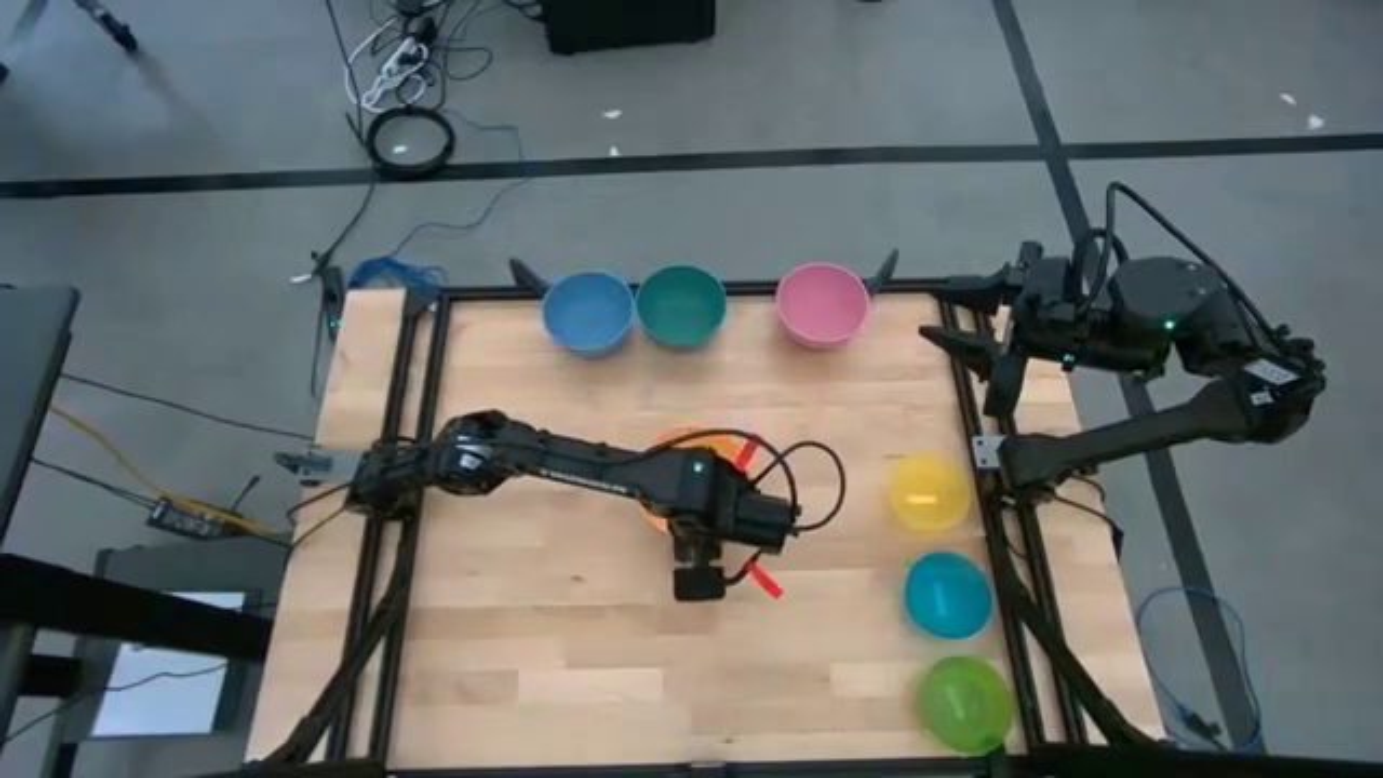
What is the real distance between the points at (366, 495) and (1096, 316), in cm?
85.4
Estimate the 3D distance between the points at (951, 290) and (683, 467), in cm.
32.5
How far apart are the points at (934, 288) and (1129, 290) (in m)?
0.18
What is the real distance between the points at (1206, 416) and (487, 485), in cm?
81.7
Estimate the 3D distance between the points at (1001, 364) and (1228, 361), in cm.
18.4
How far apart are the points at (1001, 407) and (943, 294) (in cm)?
13.9
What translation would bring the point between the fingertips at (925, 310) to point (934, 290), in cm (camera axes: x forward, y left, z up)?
0.6, -1.1, 2.1
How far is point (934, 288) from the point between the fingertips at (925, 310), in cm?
2.5
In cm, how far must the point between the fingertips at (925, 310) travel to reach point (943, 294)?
2.7
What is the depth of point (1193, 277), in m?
0.55
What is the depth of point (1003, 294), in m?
0.69
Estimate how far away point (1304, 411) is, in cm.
72.2
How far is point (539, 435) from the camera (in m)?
0.69
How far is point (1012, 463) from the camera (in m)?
0.93
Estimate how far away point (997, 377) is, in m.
0.61
